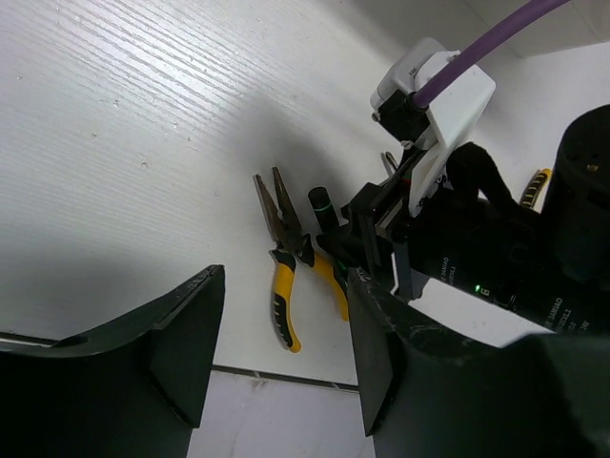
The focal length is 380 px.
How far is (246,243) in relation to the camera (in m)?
0.302

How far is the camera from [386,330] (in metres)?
0.082

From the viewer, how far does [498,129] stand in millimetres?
413

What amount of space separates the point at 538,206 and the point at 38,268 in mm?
530

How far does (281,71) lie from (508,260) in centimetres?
20.6

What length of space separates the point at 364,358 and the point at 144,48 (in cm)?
23.6

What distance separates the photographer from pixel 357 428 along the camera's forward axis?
0.409 m

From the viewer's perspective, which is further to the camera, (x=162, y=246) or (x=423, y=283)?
(x=162, y=246)

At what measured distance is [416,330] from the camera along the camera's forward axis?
8.3 cm

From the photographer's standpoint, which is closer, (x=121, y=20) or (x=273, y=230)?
(x=121, y=20)

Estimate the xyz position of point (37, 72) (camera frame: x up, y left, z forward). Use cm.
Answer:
(9.4, 15.3, 21.7)

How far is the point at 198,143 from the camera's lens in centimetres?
26.8

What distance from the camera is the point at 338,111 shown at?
1.034 ft

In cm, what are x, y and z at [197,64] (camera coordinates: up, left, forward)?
(11.6, 6.9, 25.6)

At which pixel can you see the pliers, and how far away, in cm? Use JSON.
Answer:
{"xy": [283, 286], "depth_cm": 31.3}

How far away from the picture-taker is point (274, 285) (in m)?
0.319

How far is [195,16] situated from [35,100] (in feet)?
0.373

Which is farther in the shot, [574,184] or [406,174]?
[406,174]
